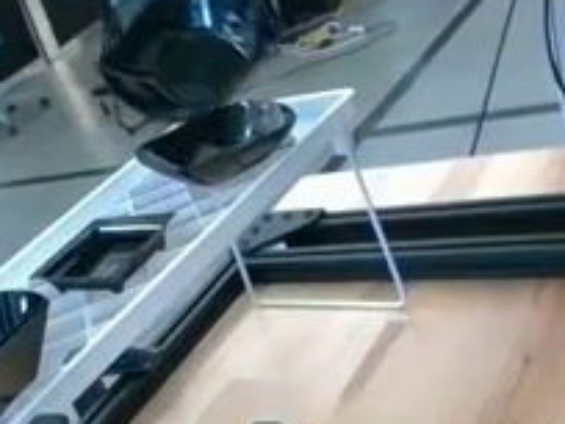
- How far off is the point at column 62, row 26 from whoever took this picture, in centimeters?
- Maybe 513.0 cm.
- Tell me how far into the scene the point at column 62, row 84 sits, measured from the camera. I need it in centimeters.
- Approximately 516.5 cm.
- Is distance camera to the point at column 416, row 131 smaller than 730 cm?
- yes
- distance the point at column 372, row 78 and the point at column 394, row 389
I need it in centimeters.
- Somewhere around 325.7 cm.
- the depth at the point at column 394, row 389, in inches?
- Roughly 21.9 in.
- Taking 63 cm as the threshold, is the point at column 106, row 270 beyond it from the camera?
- no
